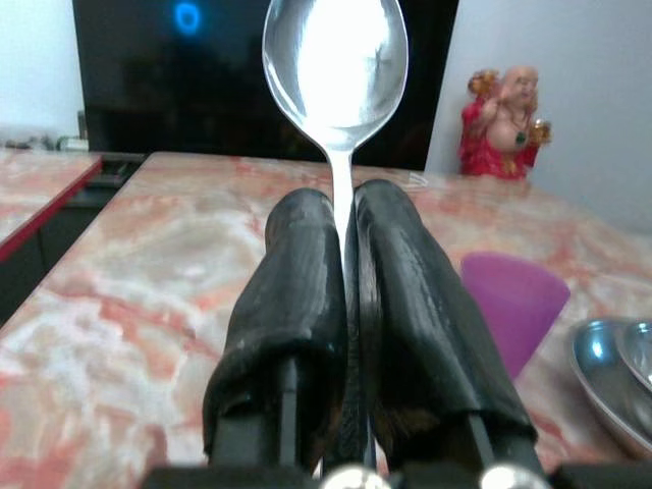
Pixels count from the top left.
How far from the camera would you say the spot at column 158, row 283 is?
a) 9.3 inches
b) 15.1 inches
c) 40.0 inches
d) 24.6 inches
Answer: b
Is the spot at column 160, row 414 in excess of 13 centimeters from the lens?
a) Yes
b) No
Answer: a
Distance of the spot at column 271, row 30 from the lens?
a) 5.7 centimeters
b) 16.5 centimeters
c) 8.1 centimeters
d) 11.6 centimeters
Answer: d
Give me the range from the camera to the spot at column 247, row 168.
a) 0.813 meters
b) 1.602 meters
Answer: a
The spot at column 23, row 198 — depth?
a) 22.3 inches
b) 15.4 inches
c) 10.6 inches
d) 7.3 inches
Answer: a
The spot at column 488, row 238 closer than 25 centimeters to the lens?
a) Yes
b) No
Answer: b
